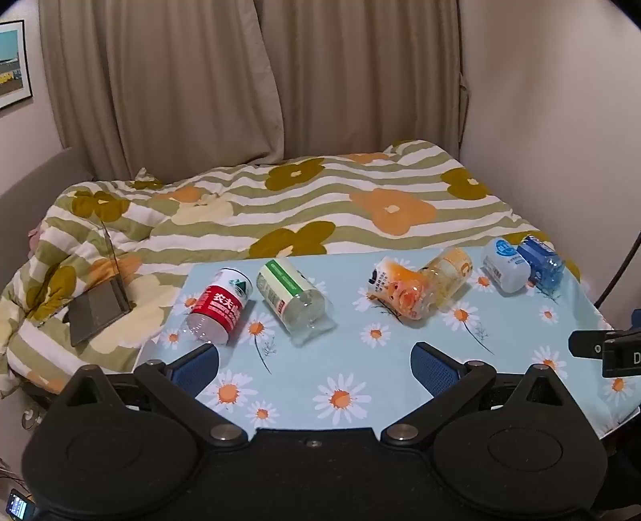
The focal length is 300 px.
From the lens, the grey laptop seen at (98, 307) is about 28.2 inches away.
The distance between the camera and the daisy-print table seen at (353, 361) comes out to 13.8 inches.
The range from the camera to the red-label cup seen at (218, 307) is 14.2 inches.
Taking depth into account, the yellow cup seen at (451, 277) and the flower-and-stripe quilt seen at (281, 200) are 32.1 inches apart.
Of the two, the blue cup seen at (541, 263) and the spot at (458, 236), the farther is the spot at (458, 236).
